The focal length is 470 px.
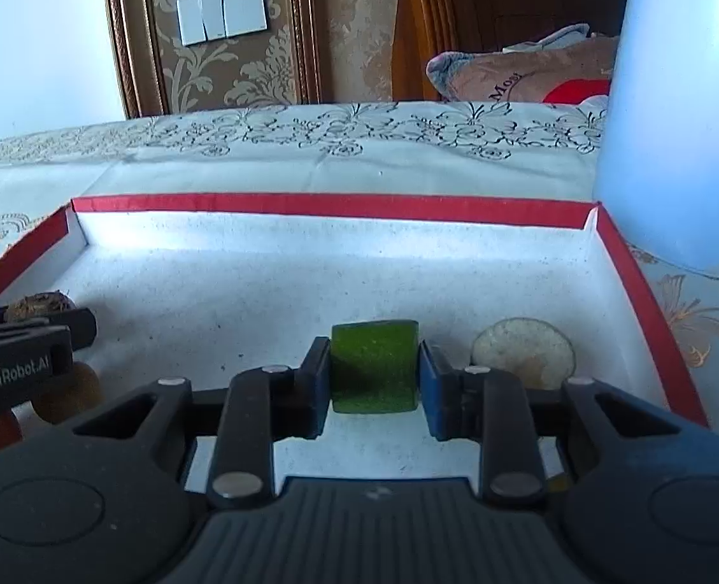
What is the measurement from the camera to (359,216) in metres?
0.239

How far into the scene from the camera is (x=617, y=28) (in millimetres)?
1385

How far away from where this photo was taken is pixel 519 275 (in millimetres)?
224

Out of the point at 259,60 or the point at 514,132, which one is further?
the point at 259,60

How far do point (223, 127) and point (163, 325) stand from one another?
304 mm

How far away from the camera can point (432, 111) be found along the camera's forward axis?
452mm

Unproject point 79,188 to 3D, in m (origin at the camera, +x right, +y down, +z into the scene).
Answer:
(-0.251, -0.085, 0.364)

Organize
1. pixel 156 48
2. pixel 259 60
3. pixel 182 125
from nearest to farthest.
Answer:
pixel 182 125 → pixel 156 48 → pixel 259 60

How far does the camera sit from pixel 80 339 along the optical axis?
0.193m

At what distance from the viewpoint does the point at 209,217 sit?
25.2cm

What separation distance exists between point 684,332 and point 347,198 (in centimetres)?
18.2

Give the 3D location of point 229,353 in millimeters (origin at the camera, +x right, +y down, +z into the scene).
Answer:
(-56, 28, 201)

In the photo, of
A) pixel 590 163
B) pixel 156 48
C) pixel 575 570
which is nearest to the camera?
pixel 575 570

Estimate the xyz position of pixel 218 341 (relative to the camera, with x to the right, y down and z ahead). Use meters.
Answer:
(-0.063, 0.023, 0.207)

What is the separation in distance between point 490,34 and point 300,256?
1.066 metres

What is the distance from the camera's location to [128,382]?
0.189 metres

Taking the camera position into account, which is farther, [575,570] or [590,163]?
[590,163]

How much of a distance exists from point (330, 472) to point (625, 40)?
27.3 centimetres

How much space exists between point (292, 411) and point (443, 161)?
0.947ft

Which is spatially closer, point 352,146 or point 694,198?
point 694,198

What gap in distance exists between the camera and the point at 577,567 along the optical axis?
0.044 meters

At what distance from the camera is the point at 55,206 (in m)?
0.341

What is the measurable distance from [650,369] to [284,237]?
18.7cm
